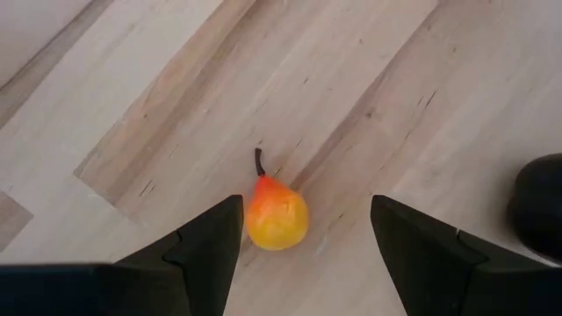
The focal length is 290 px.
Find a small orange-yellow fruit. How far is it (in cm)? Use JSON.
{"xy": [277, 215], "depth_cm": 12.8}
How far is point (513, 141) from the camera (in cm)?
16.2
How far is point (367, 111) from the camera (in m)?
0.158
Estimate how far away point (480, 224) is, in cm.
16.1
